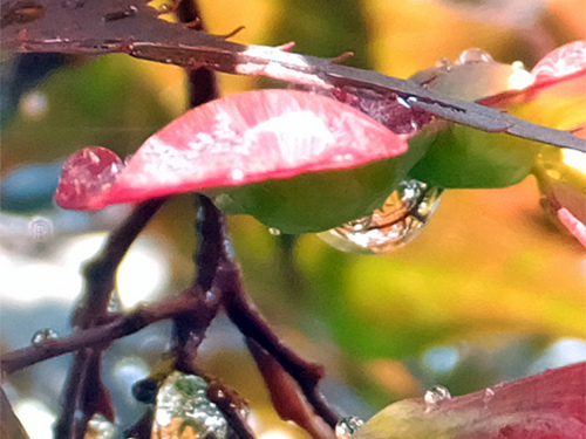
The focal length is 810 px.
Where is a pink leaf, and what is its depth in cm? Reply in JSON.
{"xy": [231, 150], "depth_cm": 2.7}
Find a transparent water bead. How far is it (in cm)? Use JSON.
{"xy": [388, 221], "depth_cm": 3.7}
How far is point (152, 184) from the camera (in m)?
0.027
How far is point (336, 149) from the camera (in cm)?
2.7
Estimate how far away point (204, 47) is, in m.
0.031
